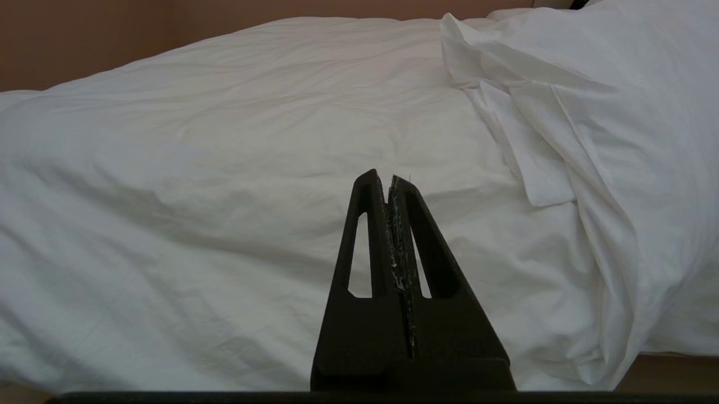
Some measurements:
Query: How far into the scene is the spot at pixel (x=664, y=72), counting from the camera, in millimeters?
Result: Looks like 396 millimeters.
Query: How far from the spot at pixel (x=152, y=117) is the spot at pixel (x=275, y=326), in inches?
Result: That's roughly 13.1 inches.
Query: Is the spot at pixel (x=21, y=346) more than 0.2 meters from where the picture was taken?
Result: Yes
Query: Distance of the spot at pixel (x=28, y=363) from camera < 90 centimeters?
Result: Yes
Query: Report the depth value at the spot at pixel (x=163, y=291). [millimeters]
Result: Approximately 400 millimeters.
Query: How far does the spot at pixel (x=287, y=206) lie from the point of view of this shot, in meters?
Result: 0.386 meters from the camera.
